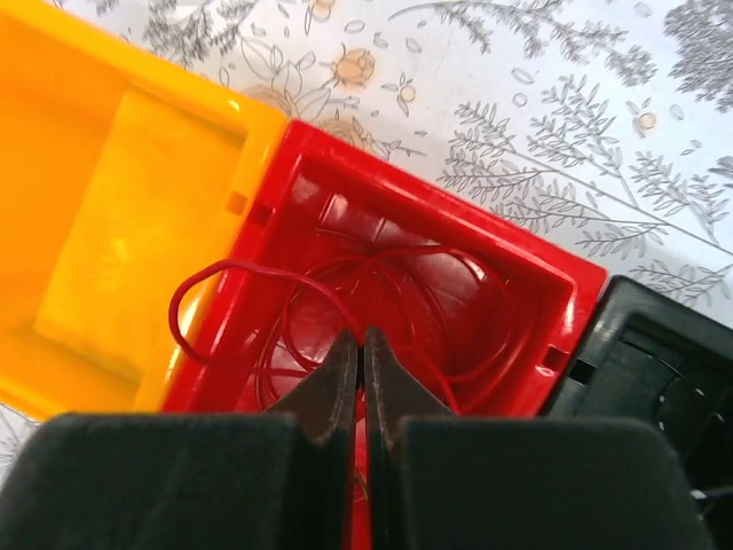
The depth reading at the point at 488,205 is 225 mm.
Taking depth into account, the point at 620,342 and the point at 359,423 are 190 mm apart.
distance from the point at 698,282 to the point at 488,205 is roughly 111 mm
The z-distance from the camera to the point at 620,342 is 219 mm.
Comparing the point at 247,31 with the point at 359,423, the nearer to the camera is the point at 359,423.
